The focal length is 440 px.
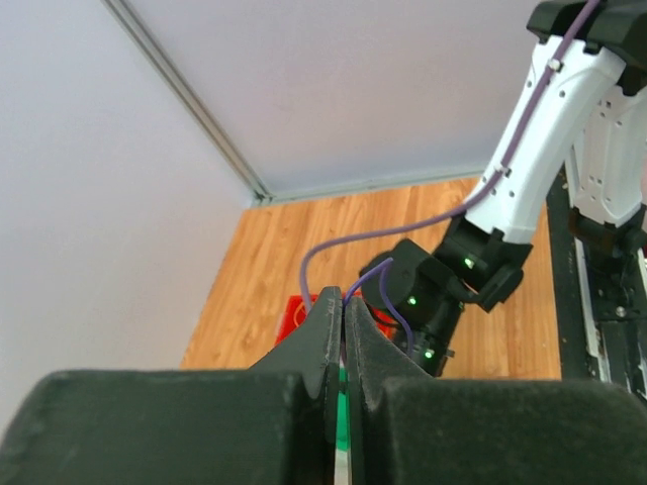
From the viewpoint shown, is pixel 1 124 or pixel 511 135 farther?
pixel 1 124

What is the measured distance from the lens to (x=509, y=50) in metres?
0.739

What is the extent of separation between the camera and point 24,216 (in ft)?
2.199

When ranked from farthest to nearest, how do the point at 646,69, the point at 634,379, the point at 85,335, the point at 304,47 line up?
the point at 304,47, the point at 85,335, the point at 634,379, the point at 646,69

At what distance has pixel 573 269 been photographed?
26.32 inches

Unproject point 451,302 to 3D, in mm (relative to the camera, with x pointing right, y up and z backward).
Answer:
(126, -59, -424)

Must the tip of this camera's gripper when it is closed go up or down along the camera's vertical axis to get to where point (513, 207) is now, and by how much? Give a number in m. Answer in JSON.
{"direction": "up", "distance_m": 0.053}

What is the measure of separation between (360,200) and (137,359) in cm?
54.8

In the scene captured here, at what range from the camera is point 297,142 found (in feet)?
3.339

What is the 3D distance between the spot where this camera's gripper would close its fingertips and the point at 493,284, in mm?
306

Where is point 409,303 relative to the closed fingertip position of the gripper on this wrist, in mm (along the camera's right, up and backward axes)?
(71, -35, -238)

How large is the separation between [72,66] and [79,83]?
0.028 meters

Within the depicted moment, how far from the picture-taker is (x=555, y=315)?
63.8cm

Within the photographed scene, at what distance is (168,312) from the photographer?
891 millimetres

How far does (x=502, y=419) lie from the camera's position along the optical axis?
0.032 meters

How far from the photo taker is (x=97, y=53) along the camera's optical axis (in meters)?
0.798

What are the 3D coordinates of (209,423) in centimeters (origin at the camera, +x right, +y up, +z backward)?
(-0.8, -1.3, -3.2)

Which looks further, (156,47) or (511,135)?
(156,47)

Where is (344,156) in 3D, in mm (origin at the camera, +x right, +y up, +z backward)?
(49, 201, -1020)

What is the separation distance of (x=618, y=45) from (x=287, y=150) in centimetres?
78.8

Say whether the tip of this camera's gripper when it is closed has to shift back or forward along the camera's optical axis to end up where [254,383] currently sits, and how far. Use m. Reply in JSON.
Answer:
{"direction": "back", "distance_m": 0.114}

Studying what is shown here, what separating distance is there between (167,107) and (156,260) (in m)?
0.324

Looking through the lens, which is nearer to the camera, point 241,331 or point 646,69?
point 646,69

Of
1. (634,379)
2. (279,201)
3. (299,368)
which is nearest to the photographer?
(299,368)

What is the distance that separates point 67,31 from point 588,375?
0.976 meters

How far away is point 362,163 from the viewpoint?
102.4cm

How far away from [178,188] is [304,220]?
281 millimetres
